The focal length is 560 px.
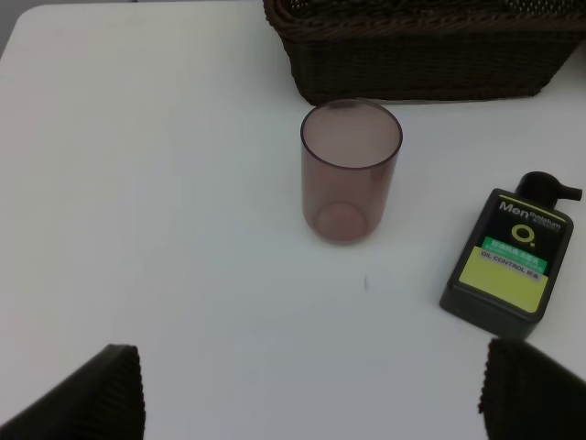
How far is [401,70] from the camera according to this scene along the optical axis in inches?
20.13

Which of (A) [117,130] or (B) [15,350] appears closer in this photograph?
(B) [15,350]

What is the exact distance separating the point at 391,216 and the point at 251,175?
0.424ft

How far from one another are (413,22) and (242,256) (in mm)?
234

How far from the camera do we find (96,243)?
45.4 centimetres

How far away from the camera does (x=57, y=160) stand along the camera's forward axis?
51.1 centimetres

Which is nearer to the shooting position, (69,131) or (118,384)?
(118,384)

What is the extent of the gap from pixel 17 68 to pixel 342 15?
0.346 m

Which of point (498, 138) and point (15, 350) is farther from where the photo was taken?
point (498, 138)

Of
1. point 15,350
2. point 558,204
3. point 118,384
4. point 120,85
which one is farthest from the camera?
point 120,85

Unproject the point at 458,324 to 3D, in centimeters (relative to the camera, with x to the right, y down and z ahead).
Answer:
(12.1, 7.8, 40.7)

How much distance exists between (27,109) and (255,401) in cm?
37.6

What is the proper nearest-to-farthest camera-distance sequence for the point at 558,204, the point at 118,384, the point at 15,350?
the point at 118,384 < the point at 15,350 < the point at 558,204

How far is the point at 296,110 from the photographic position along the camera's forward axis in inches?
21.74

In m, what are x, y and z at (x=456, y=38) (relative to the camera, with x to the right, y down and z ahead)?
(0.140, -0.150, 0.475)

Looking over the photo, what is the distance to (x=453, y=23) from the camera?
1.485ft

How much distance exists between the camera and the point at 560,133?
0.529 metres

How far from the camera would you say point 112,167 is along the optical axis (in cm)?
50.6

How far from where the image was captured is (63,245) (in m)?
0.453

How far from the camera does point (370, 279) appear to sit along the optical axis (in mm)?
431

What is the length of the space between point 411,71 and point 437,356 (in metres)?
0.261

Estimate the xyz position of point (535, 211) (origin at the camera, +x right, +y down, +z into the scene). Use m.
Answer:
(0.183, -0.004, 0.422)

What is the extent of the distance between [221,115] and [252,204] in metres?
0.118
